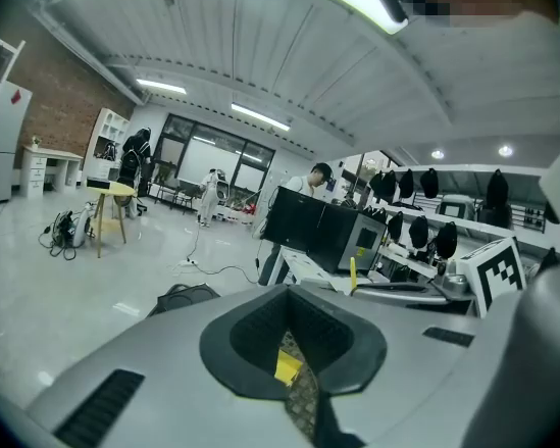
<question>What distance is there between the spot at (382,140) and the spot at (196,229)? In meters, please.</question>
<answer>4.10</answer>
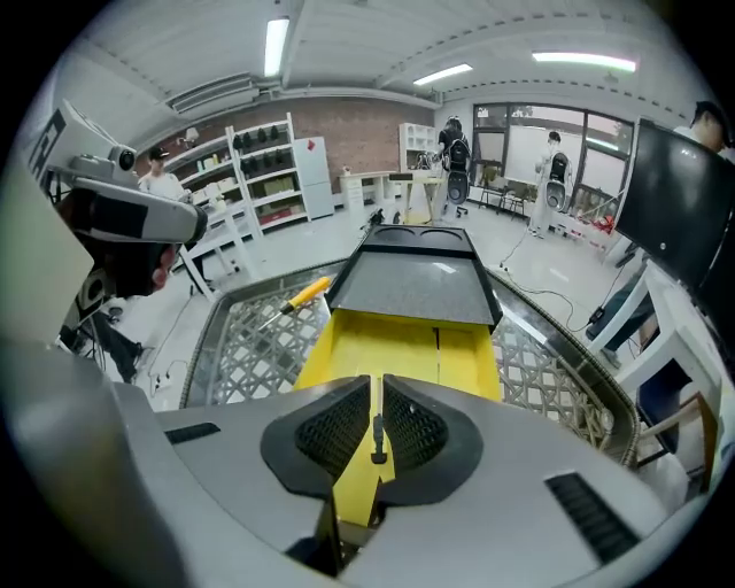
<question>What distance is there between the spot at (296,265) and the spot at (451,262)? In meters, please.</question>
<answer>1.87</answer>
